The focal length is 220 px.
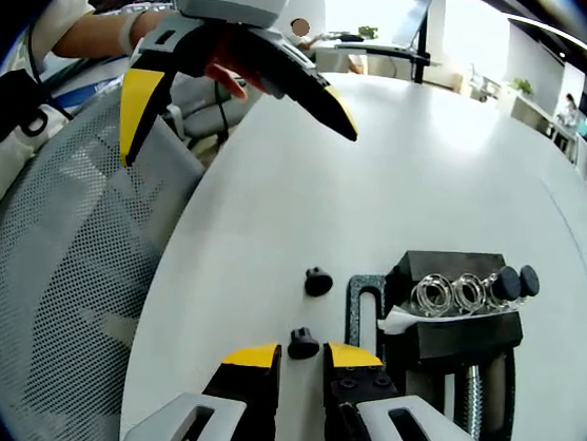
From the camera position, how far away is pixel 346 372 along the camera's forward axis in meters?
0.070

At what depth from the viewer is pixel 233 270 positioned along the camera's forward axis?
0.159m

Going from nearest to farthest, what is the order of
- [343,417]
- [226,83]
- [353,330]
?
[343,417]
[353,330]
[226,83]

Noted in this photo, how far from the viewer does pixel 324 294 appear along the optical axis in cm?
13.9

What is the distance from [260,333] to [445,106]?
1.877 ft

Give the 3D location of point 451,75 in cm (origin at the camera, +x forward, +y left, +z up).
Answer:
(279.1, -298.0, 286.4)

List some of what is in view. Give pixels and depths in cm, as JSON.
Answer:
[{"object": "rubber stopper", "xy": [304, 341], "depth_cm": 10.8}, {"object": "vise", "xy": [454, 333], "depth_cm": 7.7}]

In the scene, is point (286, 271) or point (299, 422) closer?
point (299, 422)

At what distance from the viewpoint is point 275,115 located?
1.108 feet

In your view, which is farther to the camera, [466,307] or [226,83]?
[226,83]

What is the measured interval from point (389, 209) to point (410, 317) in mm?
114

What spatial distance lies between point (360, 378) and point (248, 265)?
0.115 metres

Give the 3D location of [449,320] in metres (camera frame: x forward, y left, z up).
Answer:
(0.081, -0.076, -0.047)

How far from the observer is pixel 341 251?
0.524 feet

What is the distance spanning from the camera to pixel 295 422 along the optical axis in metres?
0.087

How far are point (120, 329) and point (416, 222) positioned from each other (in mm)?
291

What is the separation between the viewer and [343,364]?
0.076 m

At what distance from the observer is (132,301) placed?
6.62 inches
